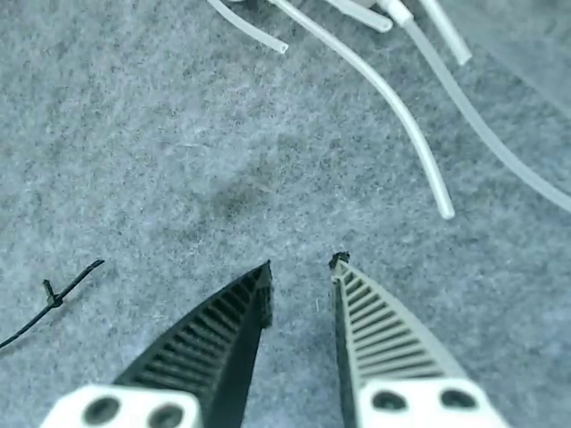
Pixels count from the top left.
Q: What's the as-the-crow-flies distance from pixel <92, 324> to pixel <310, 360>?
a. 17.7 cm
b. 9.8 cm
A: b
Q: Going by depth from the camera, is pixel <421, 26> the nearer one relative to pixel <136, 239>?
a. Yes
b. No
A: a
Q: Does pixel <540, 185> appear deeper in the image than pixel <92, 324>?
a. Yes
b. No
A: b
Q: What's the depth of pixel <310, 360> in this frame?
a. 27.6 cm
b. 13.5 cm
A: b
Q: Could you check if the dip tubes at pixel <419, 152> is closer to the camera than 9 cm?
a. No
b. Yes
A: a
